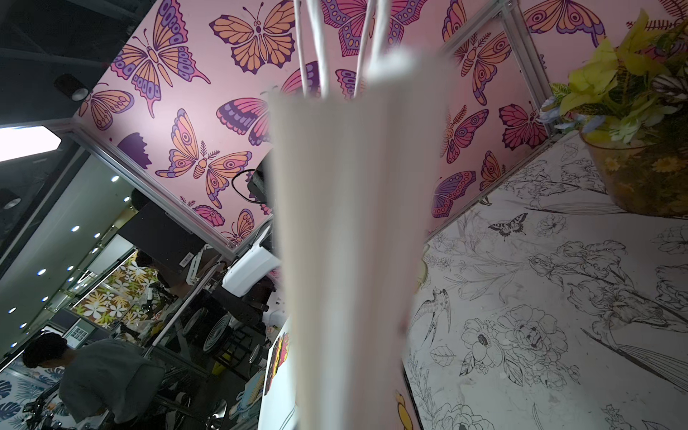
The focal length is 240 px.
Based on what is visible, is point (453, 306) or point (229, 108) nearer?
point (453, 306)

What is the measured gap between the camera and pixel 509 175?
76.4 centimetres

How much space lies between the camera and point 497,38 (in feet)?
2.118

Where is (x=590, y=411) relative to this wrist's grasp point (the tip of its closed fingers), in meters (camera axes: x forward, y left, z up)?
(0.251, -0.361, -0.217)

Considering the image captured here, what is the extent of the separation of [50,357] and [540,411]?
2.897 m

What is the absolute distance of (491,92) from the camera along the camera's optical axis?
0.698m

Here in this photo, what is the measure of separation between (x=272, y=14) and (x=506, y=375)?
0.881m

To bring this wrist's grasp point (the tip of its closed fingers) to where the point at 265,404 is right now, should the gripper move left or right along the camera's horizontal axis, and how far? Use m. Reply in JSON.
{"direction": "left", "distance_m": 0.023}

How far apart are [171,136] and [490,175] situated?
0.985m

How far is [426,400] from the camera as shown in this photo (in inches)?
3.24

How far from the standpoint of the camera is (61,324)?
8.076 feet

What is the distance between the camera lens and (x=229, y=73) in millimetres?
638

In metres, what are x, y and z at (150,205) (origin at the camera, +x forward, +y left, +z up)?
(0.827, 0.641, 0.017)

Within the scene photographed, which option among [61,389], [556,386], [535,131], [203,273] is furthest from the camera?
[61,389]

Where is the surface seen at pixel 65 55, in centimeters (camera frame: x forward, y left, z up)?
(211.8, 239.7, 127.8)

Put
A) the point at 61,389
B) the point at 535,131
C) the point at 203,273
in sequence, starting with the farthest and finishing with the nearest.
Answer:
the point at 61,389
the point at 203,273
the point at 535,131

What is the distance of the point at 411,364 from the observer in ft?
1.838

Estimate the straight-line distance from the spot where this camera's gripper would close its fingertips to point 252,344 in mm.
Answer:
2552

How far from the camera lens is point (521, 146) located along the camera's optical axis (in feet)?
2.519

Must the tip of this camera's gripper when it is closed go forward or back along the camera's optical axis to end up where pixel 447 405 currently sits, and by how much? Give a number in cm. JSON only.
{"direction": "back", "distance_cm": 3.2}

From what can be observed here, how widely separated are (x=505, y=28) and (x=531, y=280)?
59.7 cm

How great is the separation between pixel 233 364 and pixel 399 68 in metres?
2.854

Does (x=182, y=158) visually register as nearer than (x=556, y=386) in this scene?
No

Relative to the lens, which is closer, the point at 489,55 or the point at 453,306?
the point at 453,306

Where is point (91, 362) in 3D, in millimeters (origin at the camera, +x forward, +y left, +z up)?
(1877, 1917, -1102)

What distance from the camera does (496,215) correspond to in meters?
0.667

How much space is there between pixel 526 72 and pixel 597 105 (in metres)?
0.362
